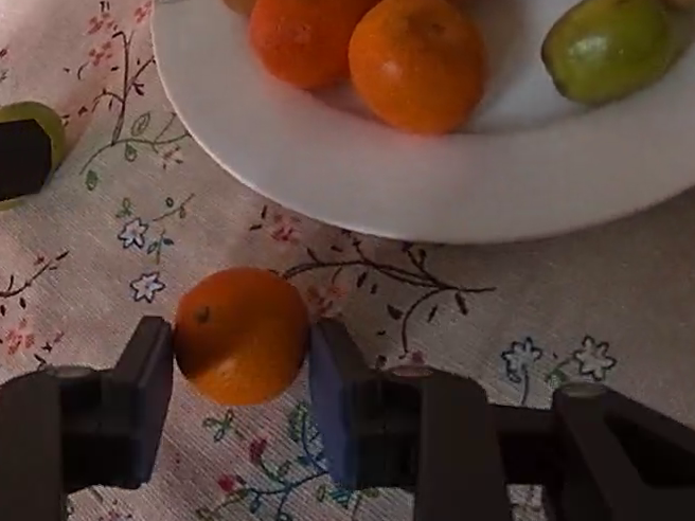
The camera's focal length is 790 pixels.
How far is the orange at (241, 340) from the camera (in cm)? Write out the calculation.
Real size ≈ 2.5 cm
Opposite edges: (241, 267), (241, 405)
Size in the image = 405 − 267 = 138 px
Distance = focal length × real size ÷ size in the image = 790 × 2.5 ÷ 138 = 14.3 cm
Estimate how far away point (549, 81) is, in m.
0.176
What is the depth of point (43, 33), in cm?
28.1
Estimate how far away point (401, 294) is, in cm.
17.0
